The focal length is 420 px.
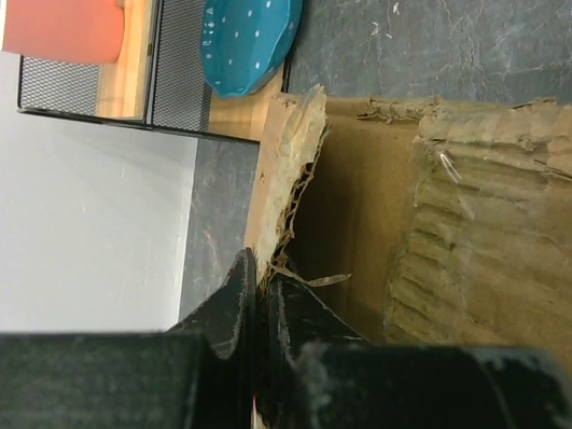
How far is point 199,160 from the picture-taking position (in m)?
0.642

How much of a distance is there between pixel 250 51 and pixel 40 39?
0.721ft

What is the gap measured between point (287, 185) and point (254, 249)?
0.135 ft

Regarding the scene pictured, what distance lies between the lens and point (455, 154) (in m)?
0.095

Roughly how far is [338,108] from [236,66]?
1.343 feet

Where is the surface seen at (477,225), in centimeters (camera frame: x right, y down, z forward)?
(4.1, 0.2, 9.1)

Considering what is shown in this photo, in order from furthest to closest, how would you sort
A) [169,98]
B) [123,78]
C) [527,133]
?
[169,98] > [123,78] > [527,133]

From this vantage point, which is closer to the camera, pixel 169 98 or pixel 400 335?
pixel 400 335

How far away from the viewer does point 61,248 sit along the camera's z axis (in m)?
0.584

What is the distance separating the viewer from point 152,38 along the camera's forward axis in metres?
0.380

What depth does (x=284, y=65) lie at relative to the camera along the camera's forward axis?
466 millimetres

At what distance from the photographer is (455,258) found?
9.5 cm

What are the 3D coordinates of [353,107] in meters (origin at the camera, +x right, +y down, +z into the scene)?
(0.021, -0.033, 0.132)

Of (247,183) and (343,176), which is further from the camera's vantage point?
(247,183)

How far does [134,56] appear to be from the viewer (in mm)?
392

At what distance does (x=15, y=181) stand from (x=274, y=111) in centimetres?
50.4

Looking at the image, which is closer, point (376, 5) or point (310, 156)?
point (310, 156)

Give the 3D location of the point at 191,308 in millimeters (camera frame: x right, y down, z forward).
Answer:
(-147, 146, 652)

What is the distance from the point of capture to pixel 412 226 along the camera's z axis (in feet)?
0.352

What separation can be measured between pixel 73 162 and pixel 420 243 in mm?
578

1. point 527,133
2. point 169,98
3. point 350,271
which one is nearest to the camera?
point 527,133

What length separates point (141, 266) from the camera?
660 mm

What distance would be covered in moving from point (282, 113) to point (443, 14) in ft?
0.776
